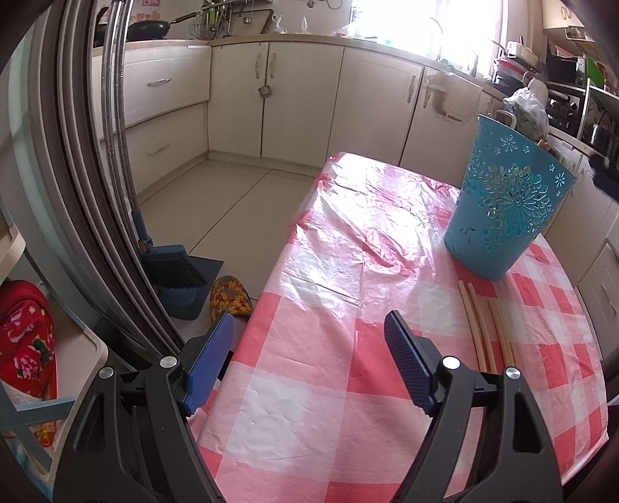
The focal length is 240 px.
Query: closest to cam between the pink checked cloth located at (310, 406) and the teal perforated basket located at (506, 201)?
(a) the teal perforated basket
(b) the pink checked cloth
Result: b
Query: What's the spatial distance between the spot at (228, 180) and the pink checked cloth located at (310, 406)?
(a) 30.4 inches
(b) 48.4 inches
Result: b
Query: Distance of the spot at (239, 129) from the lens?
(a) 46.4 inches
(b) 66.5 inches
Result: a
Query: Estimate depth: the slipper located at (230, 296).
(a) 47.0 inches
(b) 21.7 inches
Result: b
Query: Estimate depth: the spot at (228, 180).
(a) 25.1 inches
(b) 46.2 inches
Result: b
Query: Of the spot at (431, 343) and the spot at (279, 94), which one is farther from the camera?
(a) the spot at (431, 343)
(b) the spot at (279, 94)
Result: b
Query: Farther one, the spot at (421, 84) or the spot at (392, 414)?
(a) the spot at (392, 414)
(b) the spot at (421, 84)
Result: b
